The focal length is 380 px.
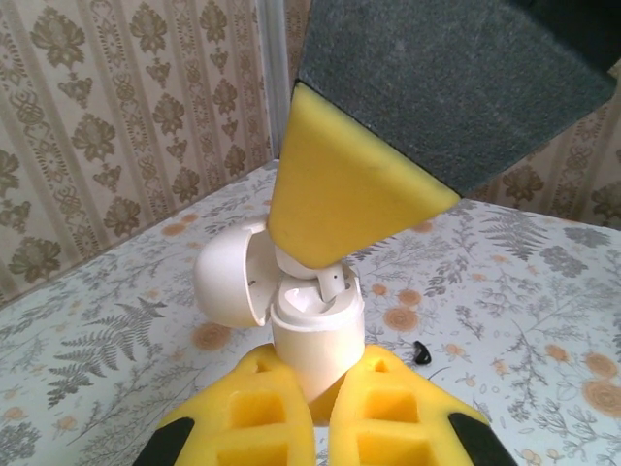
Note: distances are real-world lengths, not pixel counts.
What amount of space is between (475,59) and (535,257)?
568 mm

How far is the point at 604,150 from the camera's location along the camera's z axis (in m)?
0.596

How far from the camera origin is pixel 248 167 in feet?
2.899

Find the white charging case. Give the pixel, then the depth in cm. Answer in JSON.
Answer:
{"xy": [312, 335], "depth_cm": 7.5}

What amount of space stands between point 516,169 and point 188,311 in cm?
60.2

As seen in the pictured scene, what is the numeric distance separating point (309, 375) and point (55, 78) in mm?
603

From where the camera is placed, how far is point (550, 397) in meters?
0.350

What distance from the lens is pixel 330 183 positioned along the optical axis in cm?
6.0

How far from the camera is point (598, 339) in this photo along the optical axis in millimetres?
405

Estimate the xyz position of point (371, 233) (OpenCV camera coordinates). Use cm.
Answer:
(1.0, 0.0, 6.8)

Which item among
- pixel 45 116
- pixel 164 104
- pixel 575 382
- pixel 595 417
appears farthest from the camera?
pixel 164 104

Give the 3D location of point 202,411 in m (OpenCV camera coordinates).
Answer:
(-0.019, 0.030, 0.063)

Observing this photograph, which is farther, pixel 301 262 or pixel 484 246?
pixel 484 246

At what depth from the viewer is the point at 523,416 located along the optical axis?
1.101ft

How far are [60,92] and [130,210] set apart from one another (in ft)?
0.682

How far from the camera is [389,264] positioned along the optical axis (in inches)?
20.99

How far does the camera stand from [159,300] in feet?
1.602

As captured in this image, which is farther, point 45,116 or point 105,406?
point 45,116
